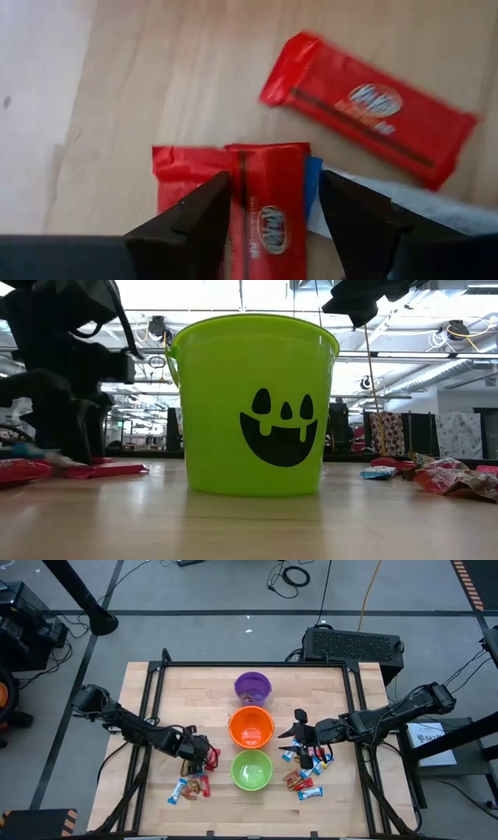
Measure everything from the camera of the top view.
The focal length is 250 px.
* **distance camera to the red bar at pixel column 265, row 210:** 11 centimetres
